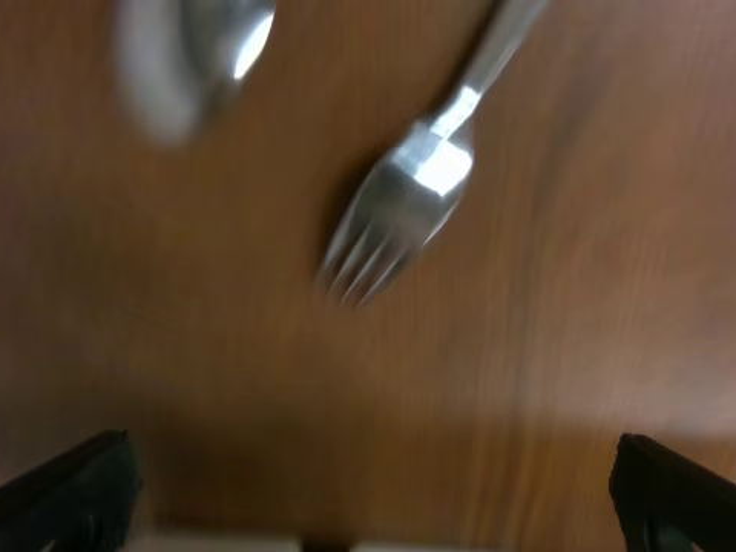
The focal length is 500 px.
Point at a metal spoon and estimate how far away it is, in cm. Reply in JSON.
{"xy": [187, 40], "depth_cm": 14.5}
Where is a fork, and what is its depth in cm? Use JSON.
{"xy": [410, 193], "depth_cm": 16.0}
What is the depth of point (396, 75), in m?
0.15
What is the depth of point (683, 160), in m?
0.15
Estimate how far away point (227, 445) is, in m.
0.21
